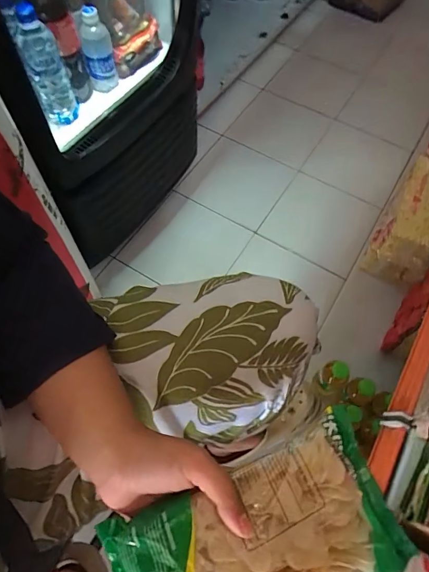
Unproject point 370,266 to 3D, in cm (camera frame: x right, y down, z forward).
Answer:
(40.1, -5.1, 98.5)

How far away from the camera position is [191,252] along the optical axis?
3.920 feet

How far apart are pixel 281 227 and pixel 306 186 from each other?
174 millimetres

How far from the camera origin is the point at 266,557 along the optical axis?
25.3cm

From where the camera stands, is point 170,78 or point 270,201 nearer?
point 170,78

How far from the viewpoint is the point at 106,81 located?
0.897 metres

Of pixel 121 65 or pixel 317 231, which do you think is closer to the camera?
pixel 121 65

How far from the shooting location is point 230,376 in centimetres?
36.1

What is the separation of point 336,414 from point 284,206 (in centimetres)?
117.0

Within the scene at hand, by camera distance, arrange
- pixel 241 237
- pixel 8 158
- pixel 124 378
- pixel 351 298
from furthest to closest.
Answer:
1. pixel 241 237
2. pixel 351 298
3. pixel 8 158
4. pixel 124 378

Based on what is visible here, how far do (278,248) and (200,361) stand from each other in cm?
85.6

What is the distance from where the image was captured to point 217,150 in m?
1.436

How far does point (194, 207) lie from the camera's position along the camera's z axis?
1206 millimetres

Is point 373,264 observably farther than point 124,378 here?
Yes

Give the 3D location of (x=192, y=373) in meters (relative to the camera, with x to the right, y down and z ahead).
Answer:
(-0.020, 0.081, 0.357)

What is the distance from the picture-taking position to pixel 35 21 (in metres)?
0.690

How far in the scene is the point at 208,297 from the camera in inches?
14.78

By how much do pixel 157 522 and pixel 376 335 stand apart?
2.552ft

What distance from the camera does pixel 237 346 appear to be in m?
0.359

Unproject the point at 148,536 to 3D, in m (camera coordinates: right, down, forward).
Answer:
(-0.044, 0.168, 0.259)

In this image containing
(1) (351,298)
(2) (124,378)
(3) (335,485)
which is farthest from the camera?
(1) (351,298)

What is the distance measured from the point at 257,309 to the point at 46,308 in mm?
193

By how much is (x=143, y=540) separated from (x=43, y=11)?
0.876 m
